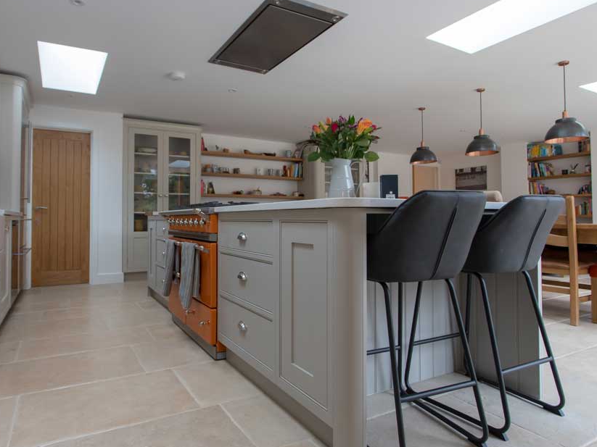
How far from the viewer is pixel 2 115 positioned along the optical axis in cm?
372

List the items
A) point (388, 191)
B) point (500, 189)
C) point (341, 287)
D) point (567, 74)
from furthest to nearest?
point (500, 189)
point (567, 74)
point (388, 191)
point (341, 287)

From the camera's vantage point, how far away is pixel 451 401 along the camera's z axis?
175cm

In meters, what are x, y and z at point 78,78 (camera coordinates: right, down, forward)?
(-2.51, -1.66, 4.28)

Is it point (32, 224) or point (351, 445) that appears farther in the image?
point (32, 224)

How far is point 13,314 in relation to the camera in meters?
3.25

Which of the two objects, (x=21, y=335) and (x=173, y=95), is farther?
(x=173, y=95)

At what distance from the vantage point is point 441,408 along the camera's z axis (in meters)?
1.66

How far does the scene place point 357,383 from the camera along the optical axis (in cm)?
122

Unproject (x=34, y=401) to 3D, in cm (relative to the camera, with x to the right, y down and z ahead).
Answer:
(-116, 78, 168)

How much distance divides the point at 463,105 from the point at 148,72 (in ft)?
12.5

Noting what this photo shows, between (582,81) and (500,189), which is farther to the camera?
(500,189)

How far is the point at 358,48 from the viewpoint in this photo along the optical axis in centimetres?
330

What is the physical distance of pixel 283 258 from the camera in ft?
5.12

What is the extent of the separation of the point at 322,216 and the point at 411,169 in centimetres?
805

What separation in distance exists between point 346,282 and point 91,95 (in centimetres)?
442

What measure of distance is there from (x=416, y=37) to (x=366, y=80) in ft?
3.26

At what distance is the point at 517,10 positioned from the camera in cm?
303

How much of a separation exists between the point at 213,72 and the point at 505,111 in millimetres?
3917

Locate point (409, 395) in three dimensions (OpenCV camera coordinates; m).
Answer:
(0.37, 0.57, 1.32)

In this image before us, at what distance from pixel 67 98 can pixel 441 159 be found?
7.49 m

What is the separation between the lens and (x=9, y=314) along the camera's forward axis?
323 cm

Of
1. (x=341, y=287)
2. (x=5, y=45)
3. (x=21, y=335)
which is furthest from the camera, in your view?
(x=5, y=45)
